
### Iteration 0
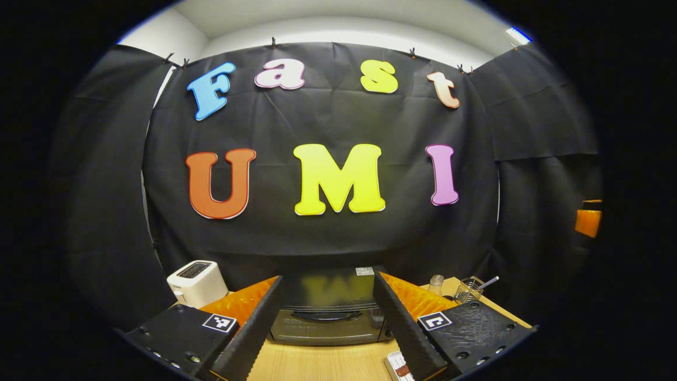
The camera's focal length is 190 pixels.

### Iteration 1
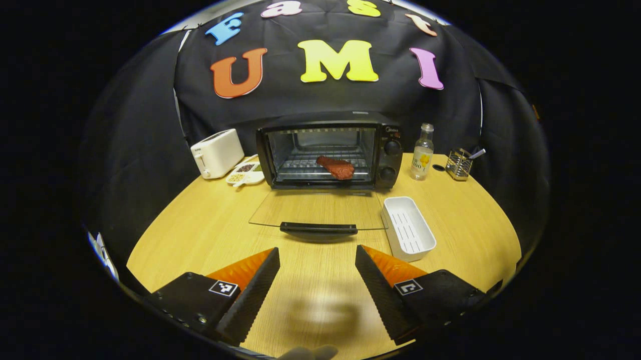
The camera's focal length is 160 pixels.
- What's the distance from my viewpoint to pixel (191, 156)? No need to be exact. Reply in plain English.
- 65 centimetres.
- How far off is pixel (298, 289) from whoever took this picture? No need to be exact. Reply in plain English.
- Its depth is about 19 centimetres.
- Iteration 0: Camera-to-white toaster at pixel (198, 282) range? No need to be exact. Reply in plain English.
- About 36 centimetres.
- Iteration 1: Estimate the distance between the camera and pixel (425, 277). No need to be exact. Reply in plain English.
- It's 7 centimetres away.
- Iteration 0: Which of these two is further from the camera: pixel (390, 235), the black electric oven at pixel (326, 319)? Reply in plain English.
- Pixel (390, 235) is further away.
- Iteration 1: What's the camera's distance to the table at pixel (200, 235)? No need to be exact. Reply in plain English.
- Depth: 28 centimetres.
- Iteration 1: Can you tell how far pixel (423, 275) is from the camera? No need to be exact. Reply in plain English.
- Around 7 centimetres.
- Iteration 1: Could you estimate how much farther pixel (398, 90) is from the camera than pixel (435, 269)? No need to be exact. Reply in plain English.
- Around 33 centimetres, I think.
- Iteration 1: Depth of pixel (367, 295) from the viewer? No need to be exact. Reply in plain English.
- Close to 17 centimetres.
